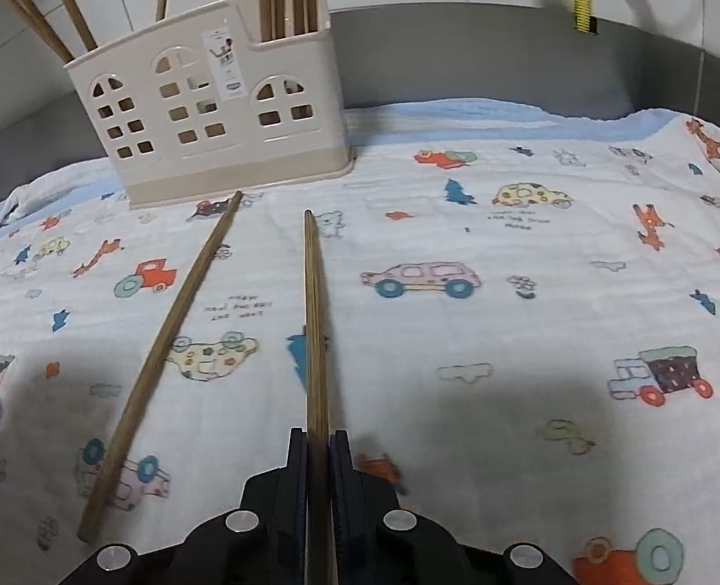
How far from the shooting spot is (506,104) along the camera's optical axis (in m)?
0.367

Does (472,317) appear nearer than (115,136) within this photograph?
Yes

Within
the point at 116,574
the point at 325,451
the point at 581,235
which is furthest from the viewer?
the point at 581,235

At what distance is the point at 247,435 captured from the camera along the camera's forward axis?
144mm

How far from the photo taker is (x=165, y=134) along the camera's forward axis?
262 mm

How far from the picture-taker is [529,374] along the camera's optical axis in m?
0.152

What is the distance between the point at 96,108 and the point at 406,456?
1.025 ft

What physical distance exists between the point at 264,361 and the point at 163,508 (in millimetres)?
74

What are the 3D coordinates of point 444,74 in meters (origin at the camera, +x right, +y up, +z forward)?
(0.086, 0.212, 0.354)

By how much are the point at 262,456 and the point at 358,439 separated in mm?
35

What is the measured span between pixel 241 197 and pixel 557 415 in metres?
0.239

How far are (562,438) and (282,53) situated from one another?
25.5 cm

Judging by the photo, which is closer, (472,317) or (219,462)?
(219,462)

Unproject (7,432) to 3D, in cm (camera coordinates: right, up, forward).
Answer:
(-18.7, -7.0, 15.0)

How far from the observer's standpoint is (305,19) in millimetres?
211

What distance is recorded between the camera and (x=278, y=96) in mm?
248

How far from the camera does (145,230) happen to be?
275 millimetres

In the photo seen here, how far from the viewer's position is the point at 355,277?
20.5 cm

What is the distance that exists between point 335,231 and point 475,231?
0.079m

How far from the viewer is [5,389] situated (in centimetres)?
17.3

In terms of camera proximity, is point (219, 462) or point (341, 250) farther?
point (341, 250)

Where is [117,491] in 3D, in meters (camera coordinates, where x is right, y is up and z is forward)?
(-0.094, -0.077, 0.127)

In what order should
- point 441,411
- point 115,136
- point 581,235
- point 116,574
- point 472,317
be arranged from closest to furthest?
point 116,574 → point 441,411 → point 472,317 → point 581,235 → point 115,136
